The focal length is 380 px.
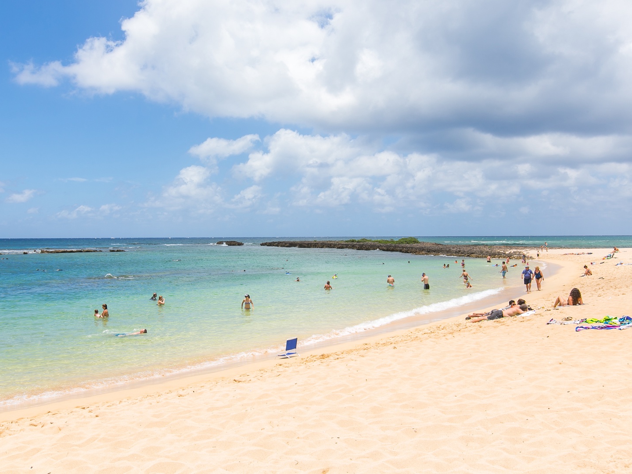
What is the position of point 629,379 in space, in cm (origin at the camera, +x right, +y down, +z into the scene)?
(561, 256, 709)

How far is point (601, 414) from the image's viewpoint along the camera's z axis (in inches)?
230

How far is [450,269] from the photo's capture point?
41.6 meters

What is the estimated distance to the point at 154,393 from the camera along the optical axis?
28.3ft

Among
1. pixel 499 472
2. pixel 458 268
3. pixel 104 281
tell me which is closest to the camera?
pixel 499 472

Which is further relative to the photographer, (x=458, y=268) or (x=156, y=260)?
(x=156, y=260)

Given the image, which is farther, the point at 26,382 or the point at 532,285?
the point at 532,285

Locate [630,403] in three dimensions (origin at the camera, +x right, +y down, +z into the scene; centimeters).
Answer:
(486, 259, 613)

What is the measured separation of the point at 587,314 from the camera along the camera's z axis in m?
13.2

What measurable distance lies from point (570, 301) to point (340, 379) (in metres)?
12.1

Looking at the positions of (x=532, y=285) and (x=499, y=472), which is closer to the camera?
(x=499, y=472)

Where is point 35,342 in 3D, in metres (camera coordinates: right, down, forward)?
(-10.00, 3.78, 13.27)

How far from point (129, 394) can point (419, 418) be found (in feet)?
21.6

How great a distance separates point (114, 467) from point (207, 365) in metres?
6.00

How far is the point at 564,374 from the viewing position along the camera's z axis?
762 centimetres

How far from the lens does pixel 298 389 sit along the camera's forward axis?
783cm

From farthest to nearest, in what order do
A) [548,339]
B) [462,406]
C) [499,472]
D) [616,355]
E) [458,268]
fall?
1. [458,268]
2. [548,339]
3. [616,355]
4. [462,406]
5. [499,472]

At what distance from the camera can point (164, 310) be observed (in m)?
19.5

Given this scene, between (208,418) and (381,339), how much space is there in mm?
7624

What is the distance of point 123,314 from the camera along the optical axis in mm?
18580

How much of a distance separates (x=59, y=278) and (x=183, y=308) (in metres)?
22.3

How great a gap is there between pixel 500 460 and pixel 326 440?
2.26 m

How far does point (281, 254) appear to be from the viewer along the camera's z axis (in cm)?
7523
